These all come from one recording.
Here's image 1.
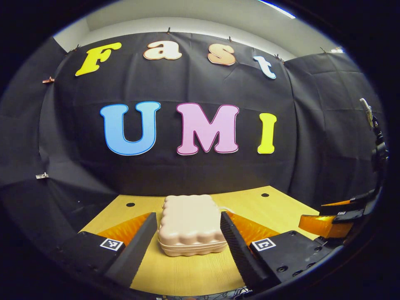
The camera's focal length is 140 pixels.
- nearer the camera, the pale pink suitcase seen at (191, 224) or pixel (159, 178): The pale pink suitcase seen at (191, 224).
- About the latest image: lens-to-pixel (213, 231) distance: 350 mm.
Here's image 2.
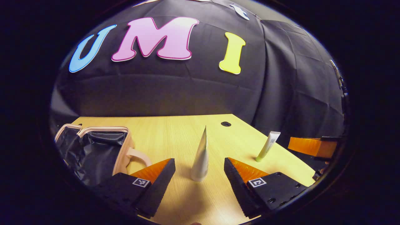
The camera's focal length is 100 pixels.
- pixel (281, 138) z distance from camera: 625 mm.
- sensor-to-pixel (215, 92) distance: 539 mm.
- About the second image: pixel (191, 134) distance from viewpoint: 404 mm.
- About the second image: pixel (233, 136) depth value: 411 mm.
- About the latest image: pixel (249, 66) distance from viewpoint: 529 mm.
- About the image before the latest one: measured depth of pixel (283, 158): 931 mm.
